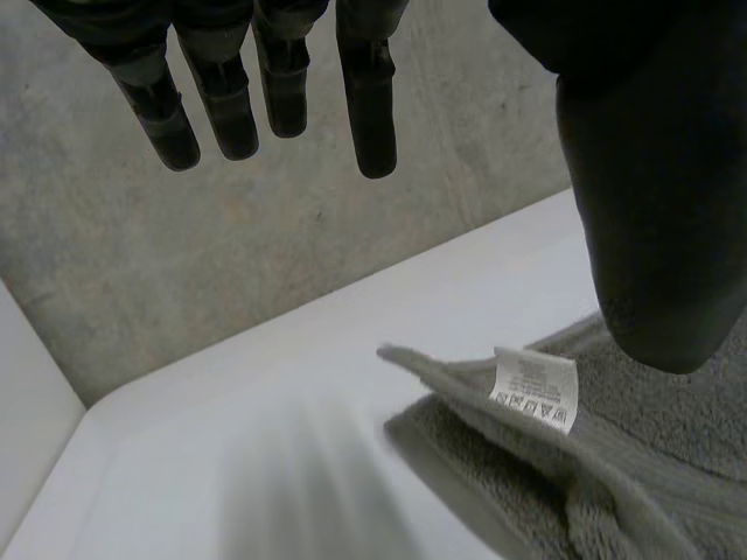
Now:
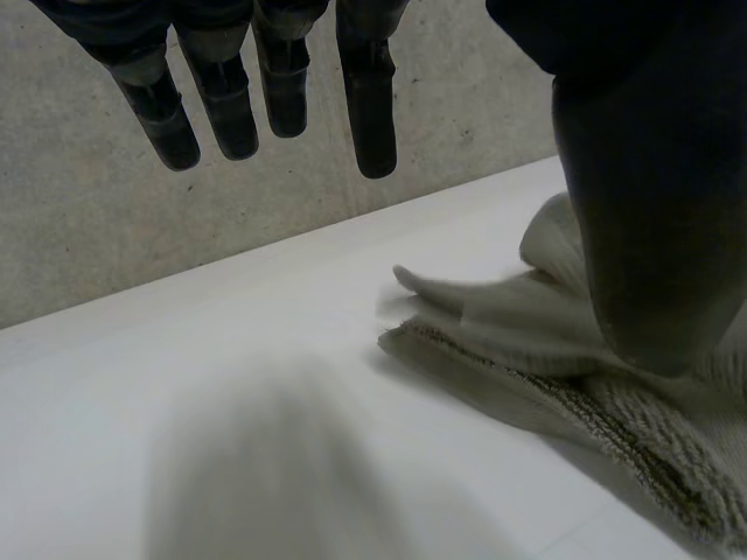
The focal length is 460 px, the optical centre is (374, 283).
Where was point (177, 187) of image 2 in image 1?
[308, 219]
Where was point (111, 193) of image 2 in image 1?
[250, 230]
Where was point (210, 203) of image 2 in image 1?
[337, 231]
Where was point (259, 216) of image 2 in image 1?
[382, 238]
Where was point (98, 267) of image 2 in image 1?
[241, 302]
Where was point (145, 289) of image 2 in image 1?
[286, 320]
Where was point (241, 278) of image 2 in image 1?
[379, 301]
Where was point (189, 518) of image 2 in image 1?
out of view
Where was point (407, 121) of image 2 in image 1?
[517, 128]
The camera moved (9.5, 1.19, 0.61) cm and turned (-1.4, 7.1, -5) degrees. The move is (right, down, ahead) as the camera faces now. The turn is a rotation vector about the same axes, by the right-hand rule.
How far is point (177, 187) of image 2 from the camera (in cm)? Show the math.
In image 1: (308, 219)
Lens distortion: small
Without the rotation = (308, 219) rotated by (1.4, -7.1, 5) degrees = (255, 198)
Disparity in x = 255 − 177 = 78 px
Pixels from centre = 255 − 374 = -119 px
Depth = (focal length × move right − pixels from centre × move ahead) ÷ disparity = (460 × 9.5 − (-119) × 0.61) ÷ 78 = (4370 − (-72.59)) ÷ 78 = 4442.59 ÷ 78 = 57.0 cm
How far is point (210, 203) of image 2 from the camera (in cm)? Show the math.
In image 1: (337, 231)
Lens distortion: small
Without the rotation = (337, 231) rotated by (1.4, -7.1, 5) degrees = (284, 213)
Disparity in x = 284 − 210 = 74 px
Pixels from centre = 284 − 374 = -90 px
Depth = (focal length × move right − pixels from centre × move ahead) ÷ disparity = (460 × 9.5 − (-90) × 0.61) ÷ 74 = (4370 − (-54.9)) ÷ 74 = 4424.9 ÷ 74 = 59.8 cm
